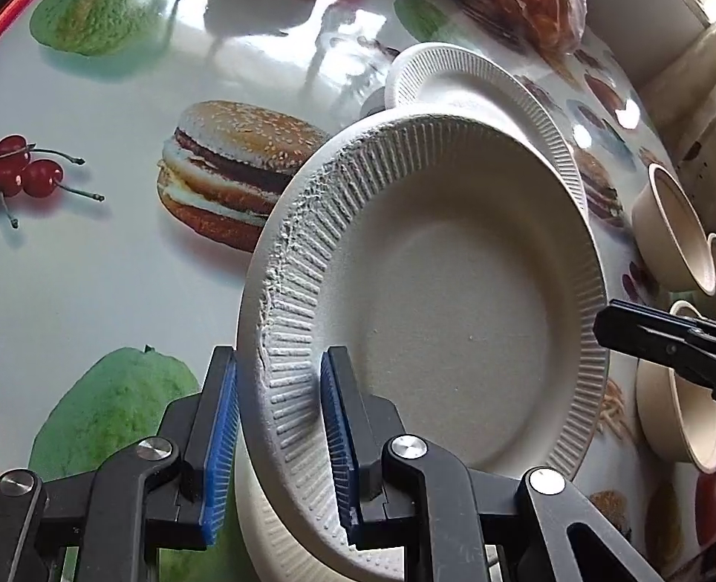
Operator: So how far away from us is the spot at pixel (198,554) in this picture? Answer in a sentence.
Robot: By my estimate, the spot at pixel (198,554) is 5.2 inches from the camera.
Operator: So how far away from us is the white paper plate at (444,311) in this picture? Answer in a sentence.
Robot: By my estimate, the white paper plate at (444,311) is 6.4 inches from the camera.
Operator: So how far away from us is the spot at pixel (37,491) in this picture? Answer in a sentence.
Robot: By my estimate, the spot at pixel (37,491) is 2.4 inches from the camera.
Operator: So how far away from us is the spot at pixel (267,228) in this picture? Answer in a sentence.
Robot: By my estimate, the spot at pixel (267,228) is 4.8 inches from the camera.
